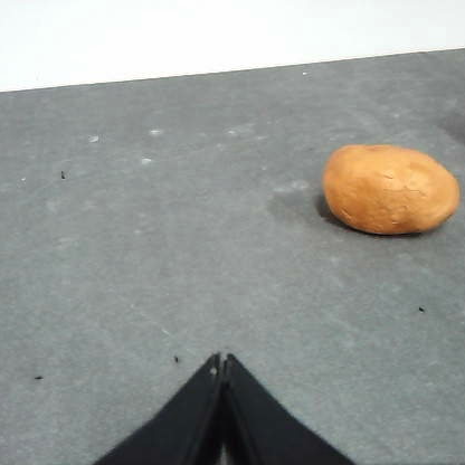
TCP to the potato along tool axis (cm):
22.0
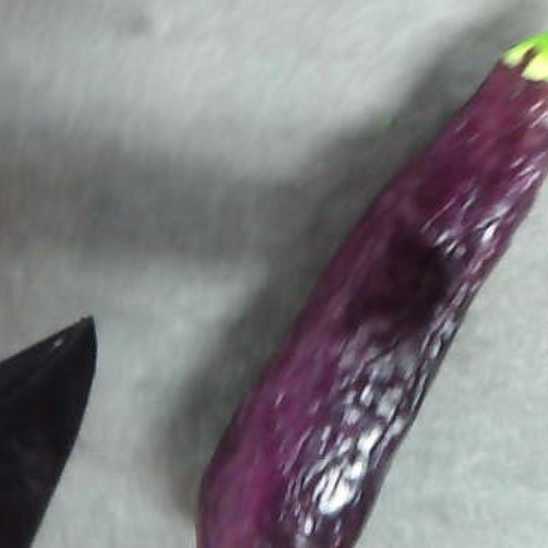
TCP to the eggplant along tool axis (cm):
2.6
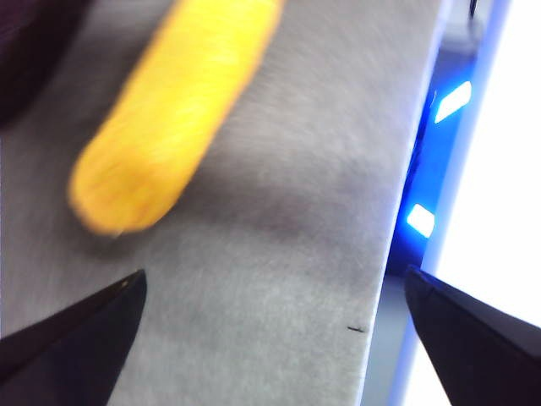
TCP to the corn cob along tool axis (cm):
4.8
